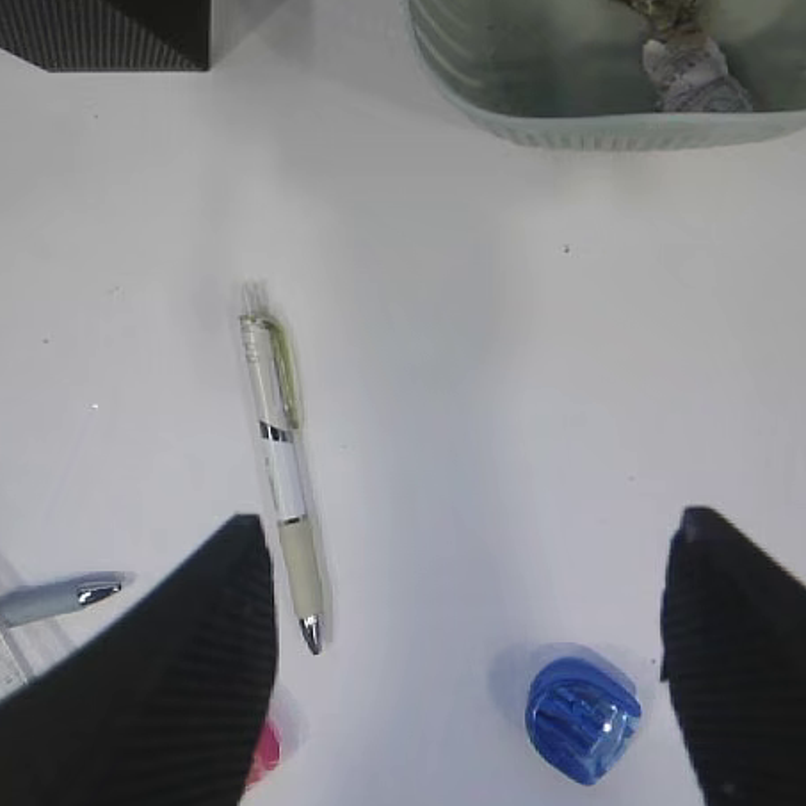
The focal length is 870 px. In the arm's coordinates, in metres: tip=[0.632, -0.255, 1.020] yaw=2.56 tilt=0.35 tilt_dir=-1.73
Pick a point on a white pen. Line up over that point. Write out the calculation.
White pen: pixel (264, 340)
Where the gripper would land: (537, 356)
Error right in the image ≈ -0.109 m
Error up in the image ≈ 0.005 m
Image right, in the arm's axes = (cos(yaw), sin(yaw)) = (cos(2.56), sin(2.56)) = (-0.836, 0.549)
Image up, in the arm's axes = (-sin(yaw), cos(yaw)) = (-0.549, -0.836)
Move = error right · image right + error up · image up = -0.109 · (-0.836, 0.549) + 0.005 · (-0.549, -0.836) = (0.088, -0.064) m
Target = tip + move = (0.632, -0.255) + (0.088, -0.064) = (0.720, -0.319) m
Distance to move = √(0.088² + (-0.064)²) = 0.109 m
Lined up to begin with (within 0.02 m)? 0.109 ≥ 0.02, so no
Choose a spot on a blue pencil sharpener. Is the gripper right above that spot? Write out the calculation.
Blue pencil sharpener: pixel (584, 716)
Where the gripper would land: (537, 356)
Error right in the image ≈ 0.020 m
Error up in the image ≈ -0.132 m
Image right, in the arm's axes = (cos(yaw), sin(yaw)) = (cos(2.56), sin(2.56)) = (-0.836, 0.549)
Image up, in the arm's axes = (-sin(yaw), cos(yaw)) = (-0.549, -0.836)
Move = error right · image right + error up · image up = 0.020 · (-0.836, 0.549) + (-0.132) · (-0.549, -0.836) = (0.056, 0.121) m
Target = tip + move = (0.632, -0.255) + (0.056, 0.121) = (0.688, -0.134) m
Distance to move = √(0.056² + 0.121²) = 0.133 m
Lined up (within 0.02 m)? 0.133 ≥ 0.02, so no
